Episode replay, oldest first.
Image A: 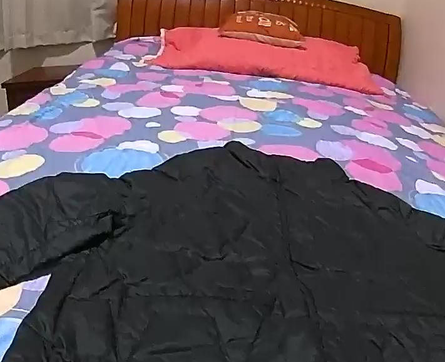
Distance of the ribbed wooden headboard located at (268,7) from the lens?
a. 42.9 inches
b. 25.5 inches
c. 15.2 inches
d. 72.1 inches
d

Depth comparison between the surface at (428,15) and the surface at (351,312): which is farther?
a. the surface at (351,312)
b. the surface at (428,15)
b

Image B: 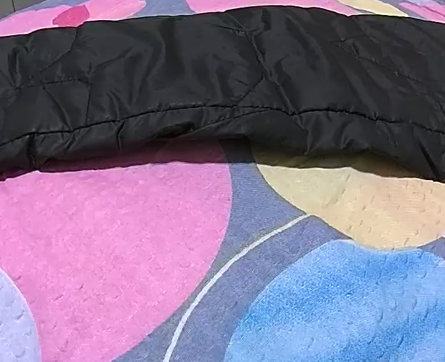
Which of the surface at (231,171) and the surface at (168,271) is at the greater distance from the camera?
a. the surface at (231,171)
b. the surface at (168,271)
a

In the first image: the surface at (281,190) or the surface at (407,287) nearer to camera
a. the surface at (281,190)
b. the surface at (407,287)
b

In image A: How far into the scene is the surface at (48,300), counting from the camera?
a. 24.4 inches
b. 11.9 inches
b

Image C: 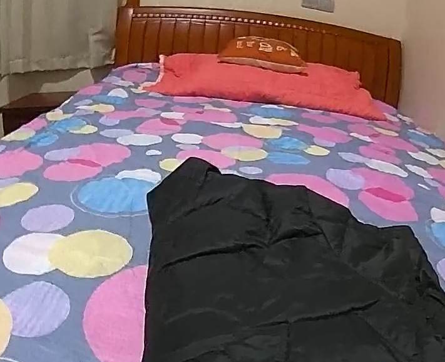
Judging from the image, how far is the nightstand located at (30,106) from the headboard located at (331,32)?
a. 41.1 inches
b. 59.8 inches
b

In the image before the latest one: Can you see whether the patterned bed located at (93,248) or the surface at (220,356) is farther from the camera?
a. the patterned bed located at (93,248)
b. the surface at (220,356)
a

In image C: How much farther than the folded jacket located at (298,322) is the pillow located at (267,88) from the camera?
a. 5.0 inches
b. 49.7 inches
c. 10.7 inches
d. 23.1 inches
b

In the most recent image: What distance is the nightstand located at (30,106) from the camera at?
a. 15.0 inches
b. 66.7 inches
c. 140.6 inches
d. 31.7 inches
b

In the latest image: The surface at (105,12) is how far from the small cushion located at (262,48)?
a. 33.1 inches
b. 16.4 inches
a

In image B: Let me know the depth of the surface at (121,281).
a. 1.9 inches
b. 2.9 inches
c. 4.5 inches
c

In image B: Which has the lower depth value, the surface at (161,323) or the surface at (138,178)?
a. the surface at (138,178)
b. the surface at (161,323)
b

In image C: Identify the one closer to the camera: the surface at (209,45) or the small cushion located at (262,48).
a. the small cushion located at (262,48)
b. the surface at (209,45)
a

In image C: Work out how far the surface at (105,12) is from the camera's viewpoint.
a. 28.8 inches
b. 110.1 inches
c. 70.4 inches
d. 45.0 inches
c

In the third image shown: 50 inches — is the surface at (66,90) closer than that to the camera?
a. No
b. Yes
a

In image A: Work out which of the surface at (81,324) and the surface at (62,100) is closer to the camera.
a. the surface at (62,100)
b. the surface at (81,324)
b

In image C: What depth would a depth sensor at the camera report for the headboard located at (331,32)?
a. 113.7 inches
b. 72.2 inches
b

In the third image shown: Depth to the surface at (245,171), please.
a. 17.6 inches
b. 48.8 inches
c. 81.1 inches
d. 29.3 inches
d

